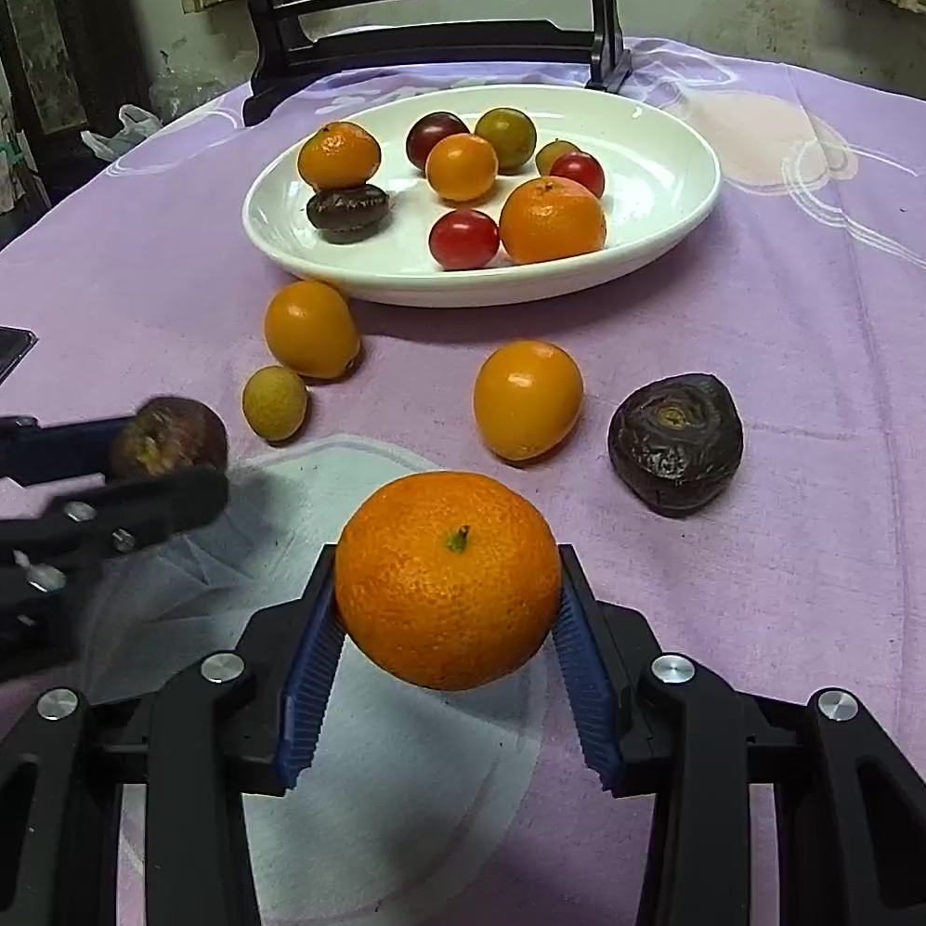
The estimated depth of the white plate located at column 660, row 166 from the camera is 11.5 inches.
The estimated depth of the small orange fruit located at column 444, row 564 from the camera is 3.7 inches.
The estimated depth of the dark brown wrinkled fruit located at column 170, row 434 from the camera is 6.1 inches.
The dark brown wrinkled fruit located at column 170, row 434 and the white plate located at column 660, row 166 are 11.3 inches apart.
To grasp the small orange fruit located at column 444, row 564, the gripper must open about 1.6 inches.
